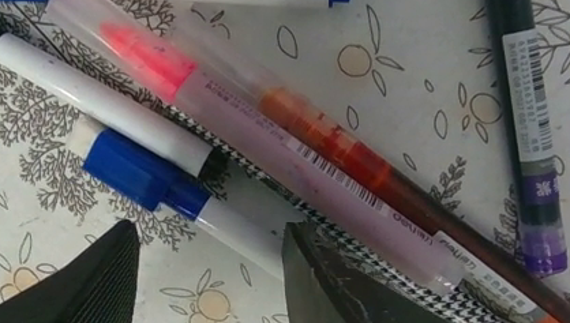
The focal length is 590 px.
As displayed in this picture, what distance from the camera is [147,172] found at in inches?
6.01

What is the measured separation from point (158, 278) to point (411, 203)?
2.99 inches

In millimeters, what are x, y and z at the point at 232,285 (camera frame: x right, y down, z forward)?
(-15, 36, 169)

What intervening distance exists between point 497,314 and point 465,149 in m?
0.046

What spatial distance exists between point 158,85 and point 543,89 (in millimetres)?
89

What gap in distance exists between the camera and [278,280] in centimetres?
16.7

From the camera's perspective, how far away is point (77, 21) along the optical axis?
5.50 inches

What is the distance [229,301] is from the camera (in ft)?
0.559

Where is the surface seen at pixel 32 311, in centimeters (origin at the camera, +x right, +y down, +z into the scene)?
(-3.8, 2.3, 8.4)

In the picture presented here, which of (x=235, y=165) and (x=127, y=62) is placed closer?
(x=127, y=62)

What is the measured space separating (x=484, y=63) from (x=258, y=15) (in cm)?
5.7

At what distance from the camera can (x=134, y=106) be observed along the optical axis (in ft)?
0.508

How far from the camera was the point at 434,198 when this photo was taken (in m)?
0.157

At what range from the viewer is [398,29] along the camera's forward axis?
150 millimetres

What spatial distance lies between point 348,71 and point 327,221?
38mm

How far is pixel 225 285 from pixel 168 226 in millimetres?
24

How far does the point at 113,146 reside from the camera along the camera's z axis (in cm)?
15.3

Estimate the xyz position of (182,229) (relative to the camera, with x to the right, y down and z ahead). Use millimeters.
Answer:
(-30, 20, 168)

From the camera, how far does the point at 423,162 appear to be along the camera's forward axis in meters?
0.156
